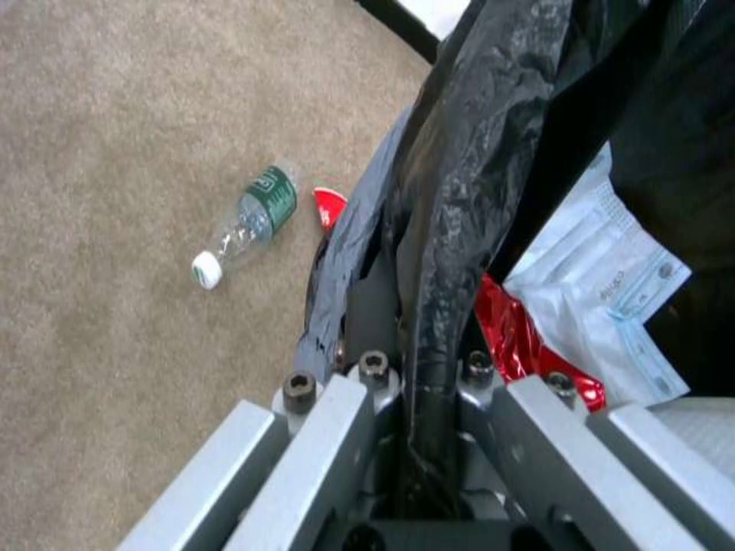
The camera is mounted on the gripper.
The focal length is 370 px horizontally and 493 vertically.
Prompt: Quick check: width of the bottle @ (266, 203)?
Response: 5.9 cm.

